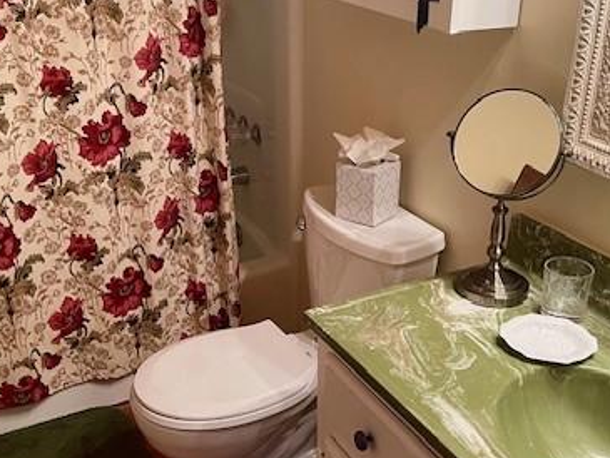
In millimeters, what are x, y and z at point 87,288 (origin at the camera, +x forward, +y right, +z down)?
(2197, -597, 164)

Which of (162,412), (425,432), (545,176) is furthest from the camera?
(162,412)

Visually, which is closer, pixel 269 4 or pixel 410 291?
pixel 410 291

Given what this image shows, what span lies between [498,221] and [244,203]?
1452mm

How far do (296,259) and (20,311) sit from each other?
0.82 metres

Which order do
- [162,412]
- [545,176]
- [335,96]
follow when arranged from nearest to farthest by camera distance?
[545,176] < [162,412] < [335,96]

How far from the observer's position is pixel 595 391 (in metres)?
1.23

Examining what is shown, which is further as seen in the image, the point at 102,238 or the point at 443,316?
the point at 102,238

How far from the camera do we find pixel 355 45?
6.37 feet

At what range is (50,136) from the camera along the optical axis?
6.52ft

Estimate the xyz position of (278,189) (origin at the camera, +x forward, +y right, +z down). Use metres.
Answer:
(2.49, -0.08, -0.12)

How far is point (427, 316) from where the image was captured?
136 centimetres

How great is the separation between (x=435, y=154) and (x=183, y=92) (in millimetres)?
733

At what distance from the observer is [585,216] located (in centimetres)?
139

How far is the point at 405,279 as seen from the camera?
171 cm

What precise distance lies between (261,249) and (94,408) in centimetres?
72

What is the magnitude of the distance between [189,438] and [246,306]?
2.95ft

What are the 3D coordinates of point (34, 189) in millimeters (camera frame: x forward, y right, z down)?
(2016, -679, -98)

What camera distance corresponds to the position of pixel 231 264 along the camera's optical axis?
2.35 metres

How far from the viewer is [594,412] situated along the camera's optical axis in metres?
1.23

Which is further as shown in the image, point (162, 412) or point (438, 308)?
point (162, 412)

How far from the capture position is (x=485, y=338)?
1299 mm

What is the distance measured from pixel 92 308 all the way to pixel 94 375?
9.0 inches
